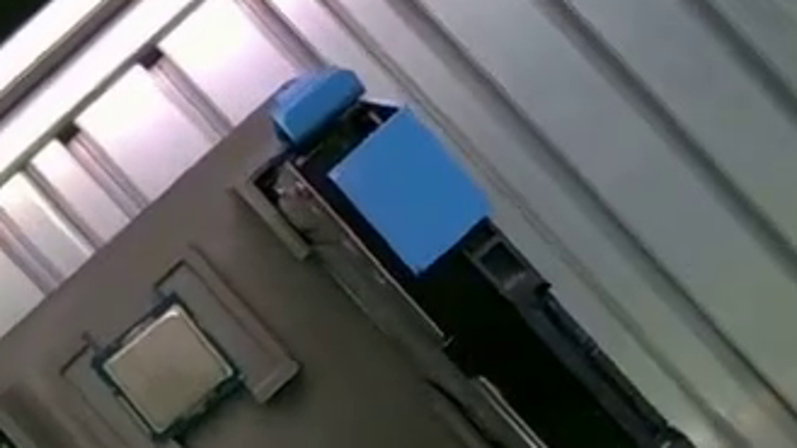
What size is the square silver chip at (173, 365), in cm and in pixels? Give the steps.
Physical size ≈ 3.4 cm
Endpoints: (128, 405), (207, 337)
Apparent size = √((207 − 128)² + (405 − 337)²) = 104 px
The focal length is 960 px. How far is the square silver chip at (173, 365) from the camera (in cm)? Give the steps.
Depth = focal length × physical size ÷ apparent size = 960 × 3.4 ÷ 104 = 31.4 cm
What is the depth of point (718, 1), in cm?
34.4
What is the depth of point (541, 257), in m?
0.339
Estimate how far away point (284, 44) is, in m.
0.344
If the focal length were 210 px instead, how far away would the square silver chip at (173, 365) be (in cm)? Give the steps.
Depth = focal length × physical size ÷ apparent size = 210 × 3.4 ÷ 104 = 6.9 cm
